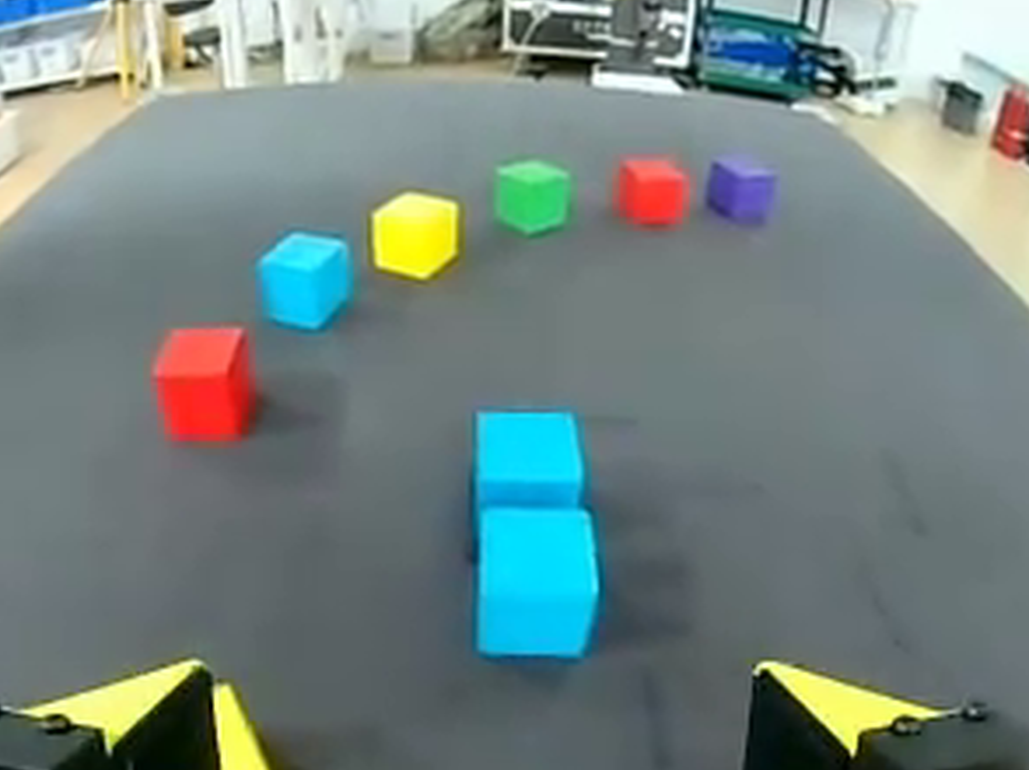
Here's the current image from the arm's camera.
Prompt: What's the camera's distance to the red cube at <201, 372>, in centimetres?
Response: 24.3 centimetres

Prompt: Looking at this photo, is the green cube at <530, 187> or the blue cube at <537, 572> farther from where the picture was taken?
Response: the green cube

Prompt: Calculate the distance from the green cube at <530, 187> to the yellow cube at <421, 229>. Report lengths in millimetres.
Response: 77 millimetres

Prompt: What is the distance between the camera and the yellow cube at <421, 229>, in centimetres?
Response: 34.2 centimetres

